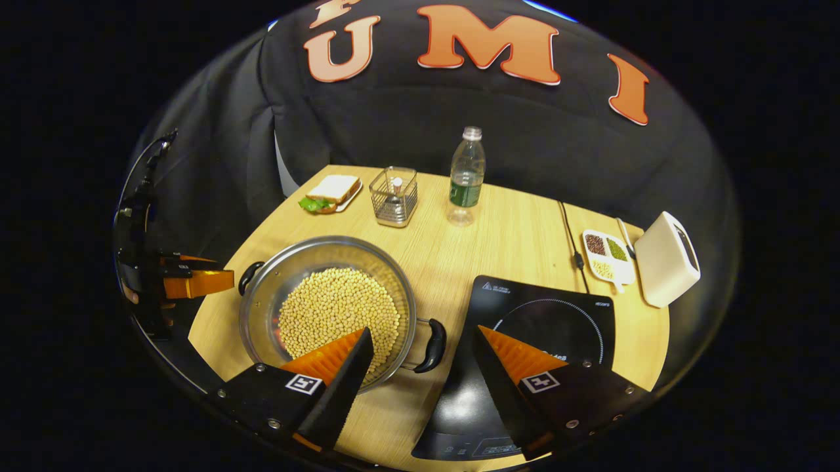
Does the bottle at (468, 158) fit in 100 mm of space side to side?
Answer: yes
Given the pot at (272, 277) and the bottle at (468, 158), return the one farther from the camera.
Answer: bottle
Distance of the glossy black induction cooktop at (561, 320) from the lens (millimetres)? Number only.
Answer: 238
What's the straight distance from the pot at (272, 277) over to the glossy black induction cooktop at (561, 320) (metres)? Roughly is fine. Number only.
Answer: 0.44
